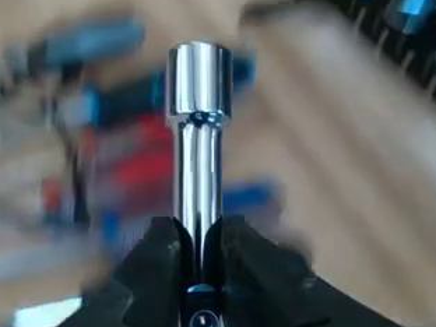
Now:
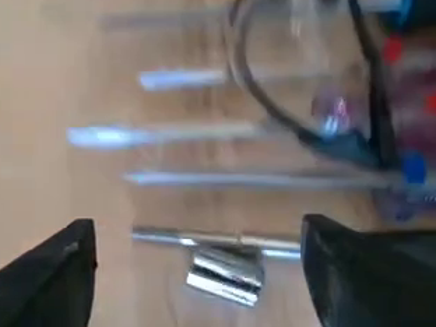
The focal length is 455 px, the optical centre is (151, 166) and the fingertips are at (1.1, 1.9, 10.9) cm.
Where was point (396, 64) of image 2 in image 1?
[93, 157]
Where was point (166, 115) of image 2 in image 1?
out of view
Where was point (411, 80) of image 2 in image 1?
[105, 165]
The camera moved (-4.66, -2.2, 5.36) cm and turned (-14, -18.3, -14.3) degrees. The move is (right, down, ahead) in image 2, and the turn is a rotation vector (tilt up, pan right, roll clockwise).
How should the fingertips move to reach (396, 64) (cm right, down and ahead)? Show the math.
Same point in image 1: (93, 157)
Lens distortion: small
Corrected for the turn = (93, 157) rotated by (14, 18.3, 14.3) degrees = (258, 46)
Shift in x = 258 − 396 = -138 px
Pixels from centre = 258 − 151 = 107 px
Depth = (focal length × move right − pixels from centre × move ahead) / shift = (455 × (-4.66) − 107 × 5.36) / (-138) = (-2120.3 − 573.52) / (-138) = -2693.82 / (-138) = 19.5 cm
Right of the camera = (x − centre x) × depth / focal length = (396 − 151) × 19.5 / 455 = 10.5 cm
Down from the camera = (y − centre y) × depth / focal length = (64 − 166) × 19.5 / 455 = -4.4 cm
From the fingertips = (right, down, depth) − fingertips = (10.5, -4.4, 19.5) − (1.1, 1.9, 10.9) = (9.4, -6.3, 8.6) cm
Would the fingertips close on that exact spot? no
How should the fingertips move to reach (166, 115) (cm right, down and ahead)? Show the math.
Same point in image 1: out of view, so can't triangulate
Depth ≈ 20.3 cm
Right of the camera = (x − centre x) × depth / focal length = (166 − 151) × 20.3 / 455 = 0.7 cm
Down from the camera = (y − centre y) × depth / focal length = (115 − 166) × 20.3 / 455 = -2.3 cm
From the fingertips = (right, down, depth) − fingertips = (0.7, -2.3, 20.3) − (1.1, 1.9, 10.9) = (-0.4, -4.2, 9.4) cm
Would the fingertips close on that exact spot? no
